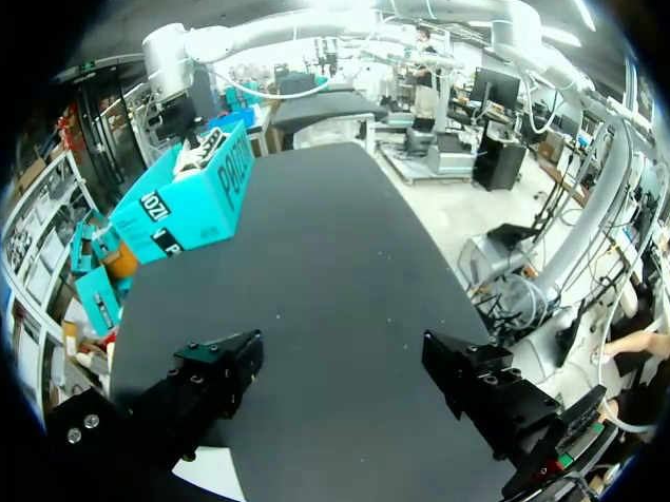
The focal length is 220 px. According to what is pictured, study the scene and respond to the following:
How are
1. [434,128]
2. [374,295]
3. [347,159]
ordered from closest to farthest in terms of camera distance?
[374,295], [347,159], [434,128]

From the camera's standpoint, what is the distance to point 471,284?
982mm

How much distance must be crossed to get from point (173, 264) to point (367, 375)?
438mm

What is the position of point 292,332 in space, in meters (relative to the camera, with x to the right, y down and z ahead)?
(-0.058, 0.111, 0.286)

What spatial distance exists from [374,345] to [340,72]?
4540mm

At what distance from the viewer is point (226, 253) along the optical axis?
39.9 cm

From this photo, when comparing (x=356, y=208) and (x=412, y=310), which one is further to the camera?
(x=356, y=208)

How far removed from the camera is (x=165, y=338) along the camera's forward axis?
0.28 m

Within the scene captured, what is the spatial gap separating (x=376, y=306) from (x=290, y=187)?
372 mm

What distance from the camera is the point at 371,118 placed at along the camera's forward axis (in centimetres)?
118.6

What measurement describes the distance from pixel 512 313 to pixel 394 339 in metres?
0.93

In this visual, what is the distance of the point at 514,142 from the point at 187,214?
233.6cm

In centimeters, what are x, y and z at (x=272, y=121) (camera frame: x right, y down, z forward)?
(-37.7, -77.6, 114.1)

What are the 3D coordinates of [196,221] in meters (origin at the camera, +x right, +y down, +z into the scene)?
(-0.269, -0.058, 0.372)

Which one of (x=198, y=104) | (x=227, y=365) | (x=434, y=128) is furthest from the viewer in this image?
(x=434, y=128)

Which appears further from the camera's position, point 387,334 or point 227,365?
point 387,334

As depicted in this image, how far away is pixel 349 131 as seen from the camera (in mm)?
2556

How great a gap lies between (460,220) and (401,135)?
182.0 centimetres

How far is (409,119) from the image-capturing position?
2.66 m

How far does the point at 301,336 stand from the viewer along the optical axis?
0.28m

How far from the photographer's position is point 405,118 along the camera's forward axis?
8.720 feet

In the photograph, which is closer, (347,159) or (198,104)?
(347,159)

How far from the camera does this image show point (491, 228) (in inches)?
56.17
